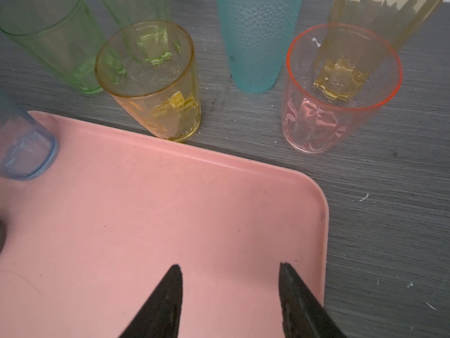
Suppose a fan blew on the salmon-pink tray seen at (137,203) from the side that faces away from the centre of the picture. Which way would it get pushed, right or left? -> Right
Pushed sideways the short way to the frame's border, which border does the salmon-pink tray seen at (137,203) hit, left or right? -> Left
